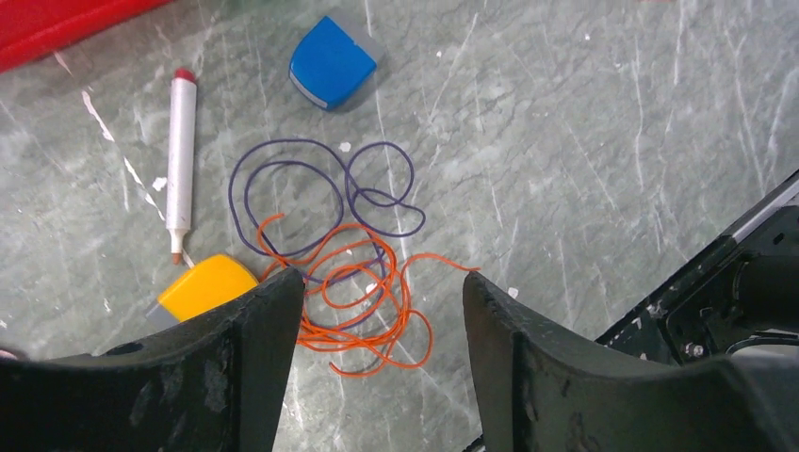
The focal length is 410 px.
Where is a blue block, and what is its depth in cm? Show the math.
Location: (330, 64)
Edge pixels: (303, 94), (362, 31)
Size in pixels = sqrt((362 - 303)^2 + (94 - 31)^2) = 86 px
Real size: about 5.4 cm
Depth = focal length * real size / size in pixels = 410 * 5.4 / 86 = 25.7 cm
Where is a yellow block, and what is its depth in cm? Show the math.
Location: (204, 285)
Edge pixels: (165, 308), (243, 266)
Size in pixels = sqrt((243 - 165)^2 + (308 - 266)^2) = 89 px
Real size: about 4.5 cm
Depth = focal length * real size / size in pixels = 410 * 4.5 / 89 = 20.7 cm
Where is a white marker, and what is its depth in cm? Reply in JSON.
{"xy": [180, 160], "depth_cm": 23.1}
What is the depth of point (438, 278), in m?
0.284
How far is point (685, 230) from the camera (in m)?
0.353
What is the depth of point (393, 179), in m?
0.277
